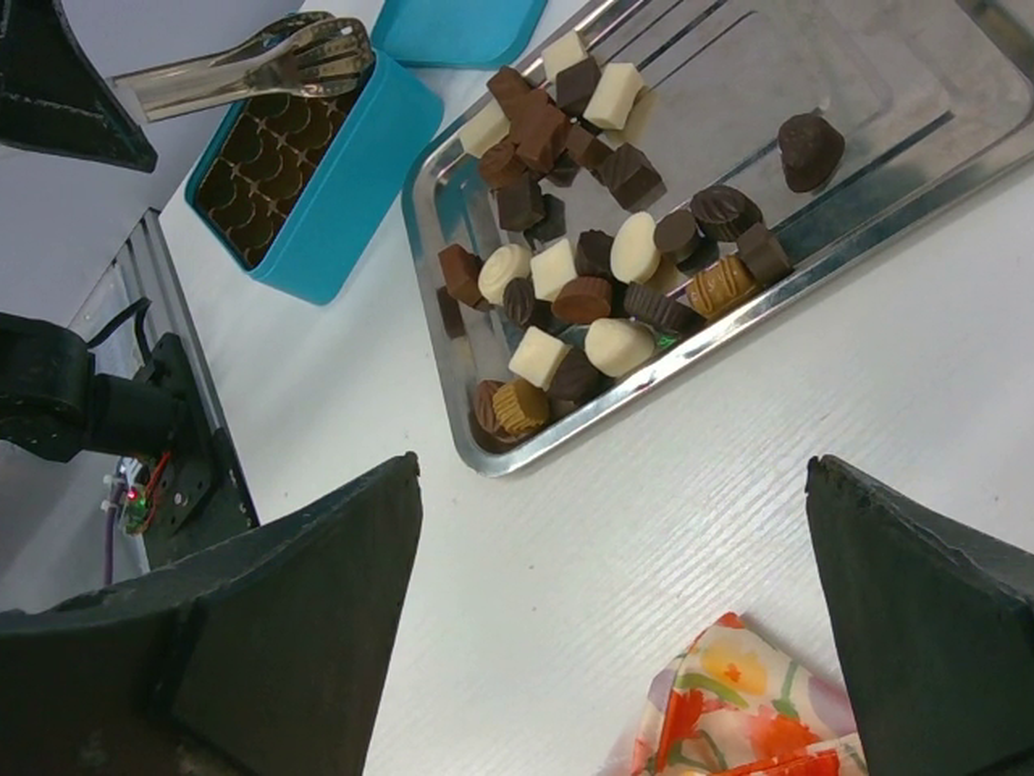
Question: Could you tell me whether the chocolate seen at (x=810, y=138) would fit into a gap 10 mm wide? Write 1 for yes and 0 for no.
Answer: 0

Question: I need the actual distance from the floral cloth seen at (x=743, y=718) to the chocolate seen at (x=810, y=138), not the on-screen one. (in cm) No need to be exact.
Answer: 25 cm

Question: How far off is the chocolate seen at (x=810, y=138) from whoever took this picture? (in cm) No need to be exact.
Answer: 32 cm

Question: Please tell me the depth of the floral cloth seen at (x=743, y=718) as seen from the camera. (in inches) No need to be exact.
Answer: 11 in

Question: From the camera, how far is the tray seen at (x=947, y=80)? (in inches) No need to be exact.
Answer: 12 in

